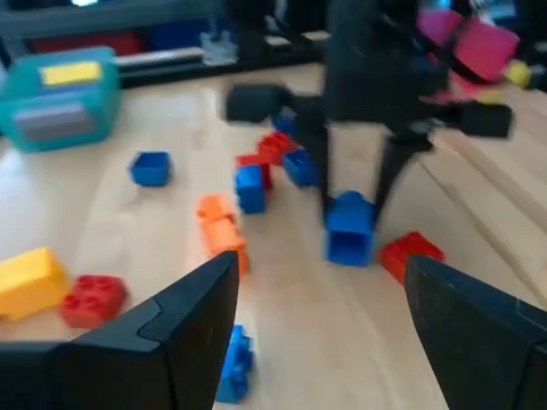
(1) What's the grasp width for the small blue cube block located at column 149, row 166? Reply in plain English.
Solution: Best guess: 3.7 centimeters.
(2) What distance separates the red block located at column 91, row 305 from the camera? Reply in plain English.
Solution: Somewhere near 23.9 centimeters.
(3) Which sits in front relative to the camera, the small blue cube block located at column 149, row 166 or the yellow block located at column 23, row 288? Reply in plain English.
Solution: That's the yellow block.
